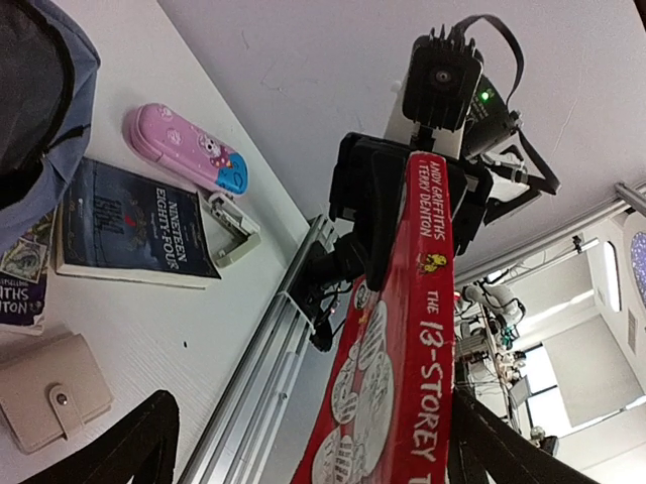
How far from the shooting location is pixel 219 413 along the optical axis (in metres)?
0.367

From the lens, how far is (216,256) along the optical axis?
0.495m

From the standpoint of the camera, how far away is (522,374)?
7.768 feet

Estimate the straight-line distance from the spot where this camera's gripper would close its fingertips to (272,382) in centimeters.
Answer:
40.6

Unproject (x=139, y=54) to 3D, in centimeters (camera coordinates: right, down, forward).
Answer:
(-32.0, -33.1, 51.5)

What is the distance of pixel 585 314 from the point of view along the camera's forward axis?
4.262 meters

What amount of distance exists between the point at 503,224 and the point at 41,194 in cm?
83.5

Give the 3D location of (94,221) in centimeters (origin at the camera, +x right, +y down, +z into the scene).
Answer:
(-23.7, -1.5, 31.9)

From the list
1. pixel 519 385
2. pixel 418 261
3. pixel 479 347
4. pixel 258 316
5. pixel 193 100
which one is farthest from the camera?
pixel 479 347

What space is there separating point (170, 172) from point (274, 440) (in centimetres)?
41.1

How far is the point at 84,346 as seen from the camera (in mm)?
259

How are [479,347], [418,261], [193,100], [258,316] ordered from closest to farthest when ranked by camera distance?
[418,261] → [258,316] → [193,100] → [479,347]

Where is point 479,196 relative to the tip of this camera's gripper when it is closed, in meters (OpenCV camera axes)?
(0.109, -0.078, 0.114)

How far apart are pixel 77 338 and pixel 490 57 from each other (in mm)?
801

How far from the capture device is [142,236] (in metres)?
0.371

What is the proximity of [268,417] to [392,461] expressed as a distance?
40.5cm

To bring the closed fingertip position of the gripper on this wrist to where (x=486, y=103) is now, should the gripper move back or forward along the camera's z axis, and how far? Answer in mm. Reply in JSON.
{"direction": "forward", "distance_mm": 134}

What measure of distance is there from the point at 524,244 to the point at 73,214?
2.869ft

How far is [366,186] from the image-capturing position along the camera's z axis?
0.642ft

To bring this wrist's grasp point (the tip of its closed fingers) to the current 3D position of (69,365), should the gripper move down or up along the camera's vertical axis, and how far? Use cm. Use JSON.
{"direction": "down", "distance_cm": 6.4}

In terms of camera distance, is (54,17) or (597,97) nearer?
(54,17)

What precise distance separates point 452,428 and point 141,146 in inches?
18.69

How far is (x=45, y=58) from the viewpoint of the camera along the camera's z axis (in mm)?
223

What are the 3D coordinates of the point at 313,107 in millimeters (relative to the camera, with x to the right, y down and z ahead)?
(-2, -280, 716)

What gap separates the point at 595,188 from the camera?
0.629m

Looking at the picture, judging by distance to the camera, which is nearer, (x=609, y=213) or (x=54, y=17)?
(x=54, y=17)
